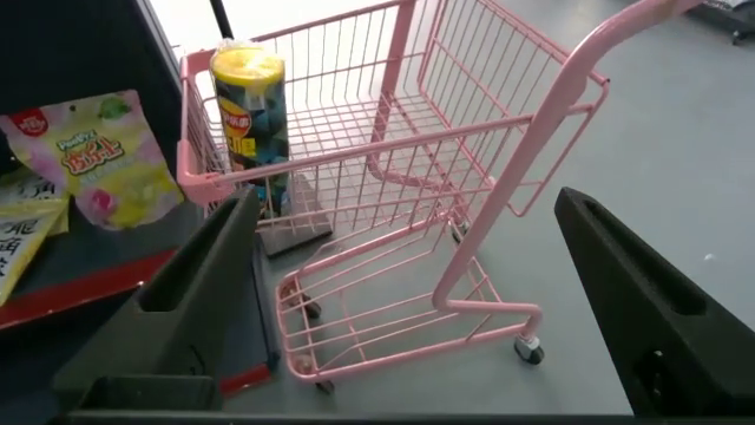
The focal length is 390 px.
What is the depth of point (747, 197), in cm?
137.9
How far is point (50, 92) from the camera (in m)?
0.517
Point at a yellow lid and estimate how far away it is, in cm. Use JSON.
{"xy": [244, 65], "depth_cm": 36.0}
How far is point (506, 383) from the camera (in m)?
0.974
